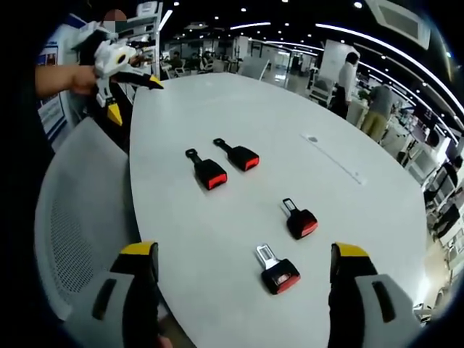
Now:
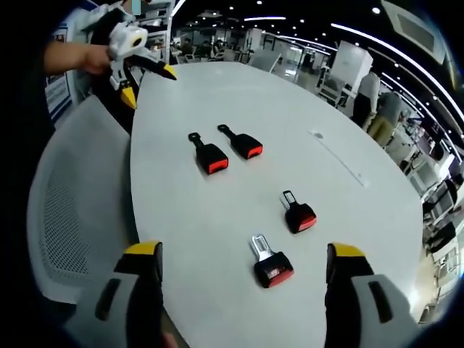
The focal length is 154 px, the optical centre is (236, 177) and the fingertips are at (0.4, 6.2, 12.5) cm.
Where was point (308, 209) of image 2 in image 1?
[309, 215]
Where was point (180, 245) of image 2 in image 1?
[186, 258]
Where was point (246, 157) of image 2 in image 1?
[244, 169]
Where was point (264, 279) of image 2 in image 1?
[273, 286]
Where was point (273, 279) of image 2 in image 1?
[281, 285]
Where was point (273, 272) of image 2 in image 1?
[281, 278]
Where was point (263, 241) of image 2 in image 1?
[268, 249]
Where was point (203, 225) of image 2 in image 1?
[207, 239]
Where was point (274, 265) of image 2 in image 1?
[281, 272]
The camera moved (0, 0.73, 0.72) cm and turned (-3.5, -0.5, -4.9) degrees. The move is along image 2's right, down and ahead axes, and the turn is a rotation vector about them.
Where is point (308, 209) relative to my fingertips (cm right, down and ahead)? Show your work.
Match in image 1: (309, 215)
Lens distortion: small
Without the rotation = (309, 215) rotated by (3.5, 0.5, 4.9) degrees = (307, 211)
Shift in y = 211 - 209 = 2 px, too small to triangulate
Depth ≈ 25.7 cm
Right of the camera ≈ 13.1 cm
Down from the camera ≈ 5.9 cm
From the fingertips = (right, down, depth) - fingertips = (13.1, 5.9, 25.7) - (0.4, 6.2, 12.5) = (12.7, -0.3, 13.2) cm
Is that point where the fingertips would close? no
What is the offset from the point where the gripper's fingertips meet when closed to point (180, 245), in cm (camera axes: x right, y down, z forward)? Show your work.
Match in image 1: (186, 258)
Lens distortion: too large to triangulate
Depth ≈ 21.5 cm
Right of the camera ≈ -9.0 cm
Down from the camera ≈ 10.7 cm
From the fingertips = (right, down, depth) - fingertips = (-9.0, 10.7, 21.5) - (0.4, 6.2, 12.5) = (-9.4, 4.5, 9.0) cm
Is that point where the fingertips would close? no
